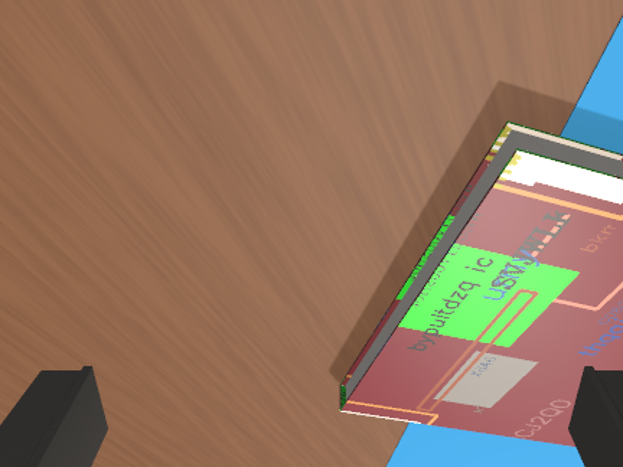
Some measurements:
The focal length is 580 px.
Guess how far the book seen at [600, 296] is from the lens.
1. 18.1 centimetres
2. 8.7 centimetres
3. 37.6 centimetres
1.
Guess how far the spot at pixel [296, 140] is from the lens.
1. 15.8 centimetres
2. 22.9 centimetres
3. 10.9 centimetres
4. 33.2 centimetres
1.
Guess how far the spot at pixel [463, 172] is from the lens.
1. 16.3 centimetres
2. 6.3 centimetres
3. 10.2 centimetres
1.
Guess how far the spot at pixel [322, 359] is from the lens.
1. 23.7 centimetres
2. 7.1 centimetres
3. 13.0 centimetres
1.
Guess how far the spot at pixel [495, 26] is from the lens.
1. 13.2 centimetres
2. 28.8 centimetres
1.
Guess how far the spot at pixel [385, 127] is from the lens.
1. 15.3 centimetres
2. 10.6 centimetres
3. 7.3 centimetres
1.
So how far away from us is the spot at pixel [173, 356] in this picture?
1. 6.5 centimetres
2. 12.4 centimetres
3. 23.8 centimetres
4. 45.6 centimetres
3.
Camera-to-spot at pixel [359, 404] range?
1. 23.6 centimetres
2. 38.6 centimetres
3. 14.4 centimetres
1.
